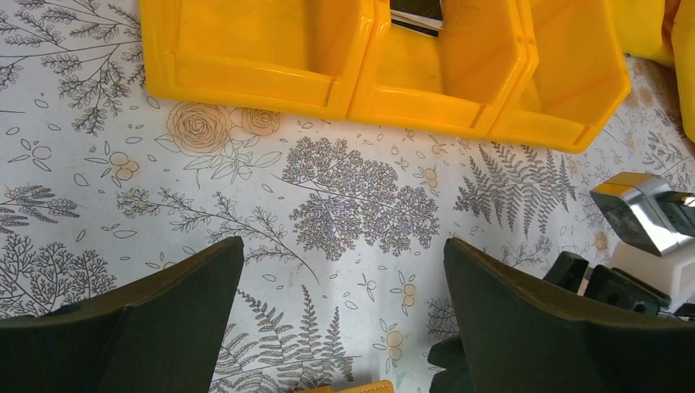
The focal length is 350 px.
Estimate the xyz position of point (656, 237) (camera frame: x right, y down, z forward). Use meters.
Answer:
(0.161, 0.019, 0.183)

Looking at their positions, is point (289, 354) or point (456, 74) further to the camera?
point (456, 74)

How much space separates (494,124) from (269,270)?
0.201m

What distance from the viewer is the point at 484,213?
30.5 cm

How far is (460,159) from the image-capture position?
30.8cm

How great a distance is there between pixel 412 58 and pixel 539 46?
157 mm

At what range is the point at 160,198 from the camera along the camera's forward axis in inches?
8.32

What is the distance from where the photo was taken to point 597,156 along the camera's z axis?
1.259ft

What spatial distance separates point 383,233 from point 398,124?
8.1 cm

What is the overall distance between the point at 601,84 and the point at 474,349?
0.300 meters

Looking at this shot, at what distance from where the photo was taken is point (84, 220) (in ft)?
0.639

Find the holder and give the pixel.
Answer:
(376, 388)

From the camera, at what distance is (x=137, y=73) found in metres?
0.221

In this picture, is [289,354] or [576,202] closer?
[289,354]

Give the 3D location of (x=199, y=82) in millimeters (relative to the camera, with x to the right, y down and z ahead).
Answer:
(-85, -67, 198)

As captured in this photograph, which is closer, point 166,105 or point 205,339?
point 205,339

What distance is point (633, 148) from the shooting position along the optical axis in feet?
1.358

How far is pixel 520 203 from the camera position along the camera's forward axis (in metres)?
0.324
